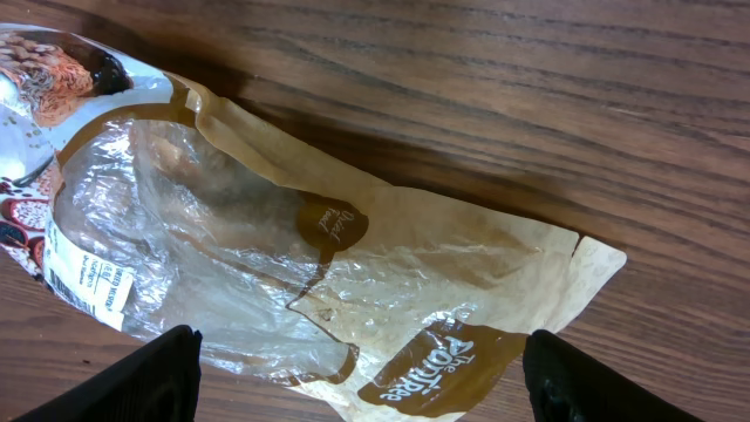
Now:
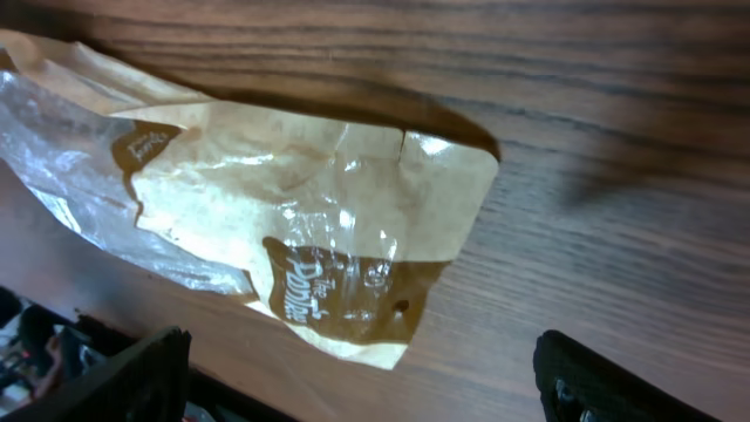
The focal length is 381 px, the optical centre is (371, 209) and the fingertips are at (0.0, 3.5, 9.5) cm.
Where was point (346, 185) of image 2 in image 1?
[541, 274]
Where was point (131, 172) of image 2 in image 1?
[333, 251]
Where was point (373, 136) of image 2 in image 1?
[565, 237]
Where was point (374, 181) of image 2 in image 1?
[557, 271]
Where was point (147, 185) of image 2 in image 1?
[350, 266]
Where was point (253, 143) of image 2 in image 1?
[465, 233]
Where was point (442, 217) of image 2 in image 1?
[573, 299]
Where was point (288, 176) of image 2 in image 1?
[499, 265]
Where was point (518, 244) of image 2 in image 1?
[609, 318]
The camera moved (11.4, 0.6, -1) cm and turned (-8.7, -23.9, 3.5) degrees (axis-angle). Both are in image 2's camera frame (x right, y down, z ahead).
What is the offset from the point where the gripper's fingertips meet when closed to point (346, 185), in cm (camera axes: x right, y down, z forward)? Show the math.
In image 1: (541, 274)
Lens distortion: small
Corrected for the turn = (541, 274) rotated by (8.7, 23.9, -3.5) degrees = (792, 207)
Shift in x = 792 - 346 = 446 px
Pixels from centre = 792 - 371 = 421 px
Depth = (focal length × move right - pixels from centre × move ahead) / shift = (381 × 11.4 - 421 × (-1)) / 446 = (4343.4 - (-421)) / 446 = 4764.4 / 446 = 10.7 cm
Right of the camera = (x - centre x) × depth / focal length = (346 - 371) × 10.7 / 381 = -0.7 cm
Down from the camera = (y - centre y) × depth / focal length = (185 - 209) × 10.7 / 381 = -0.7 cm
From the fingertips = (right, down, depth) - fingertips = (-0.7, -0.7, 10.7) - (0.0, 3.5, 9.5) = (-0.7, -4.2, 1.2) cm
Between the fingers? no
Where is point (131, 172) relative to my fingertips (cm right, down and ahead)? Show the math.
In image 1: (333, 251)
Lens distortion: small
Corrected for the turn = (333, 251) rotated by (8.7, 23.9, -3.5) degrees = (497, 190)
Shift in x = 497 - 131 = 366 px
Pixels from centre = 497 - 371 = 126 px
Depth = (focal length × move right - pixels from centre × move ahead) / shift = (381 × 11.4 - 126 × (-1)) / 366 = (4343.4 - (-126)) / 366 = 4469.4 / 366 = 12.2 cm
Right of the camera = (x - centre x) × depth / focal length = (131 - 371) × 12.2 / 381 = -7.7 cm
Down from the camera = (y - centre y) × depth / focal length = (172 - 209) × 12.2 / 381 = -1.2 cm
From the fingertips = (right, down, depth) - fingertips = (-7.7, -1.2, 12.2) - (0.0, 3.5, 9.5) = (-7.7, -4.7, 2.7) cm
Between the fingers? no
